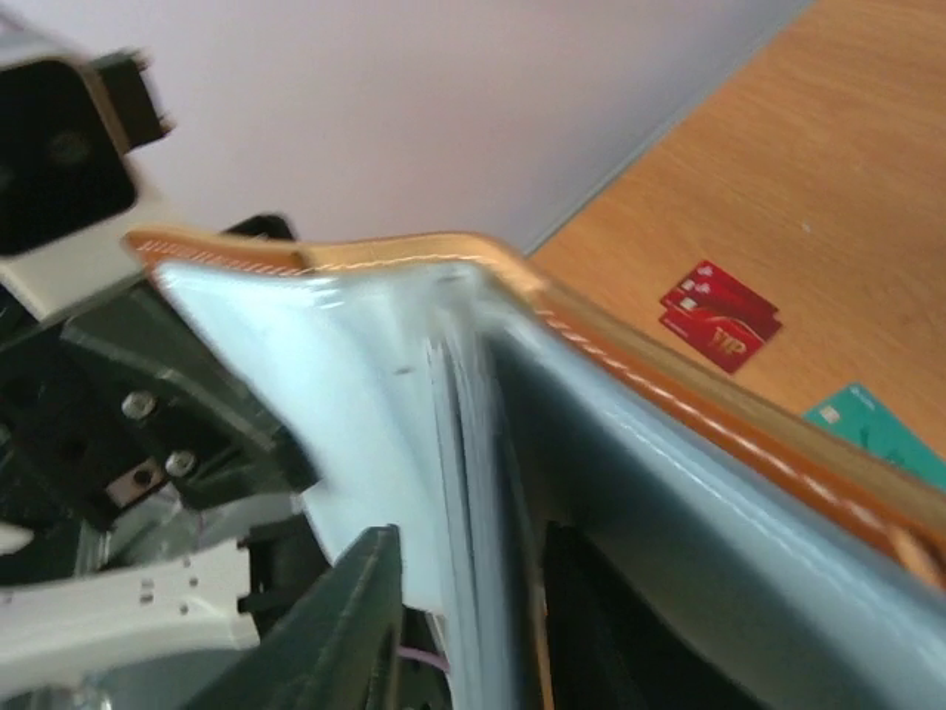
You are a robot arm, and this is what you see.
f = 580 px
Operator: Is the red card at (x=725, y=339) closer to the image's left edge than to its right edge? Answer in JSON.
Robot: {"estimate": "no"}
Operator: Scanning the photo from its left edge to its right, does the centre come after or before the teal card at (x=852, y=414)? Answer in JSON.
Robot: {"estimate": "before"}
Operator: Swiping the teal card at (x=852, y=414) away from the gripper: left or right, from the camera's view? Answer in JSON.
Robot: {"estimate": "right"}
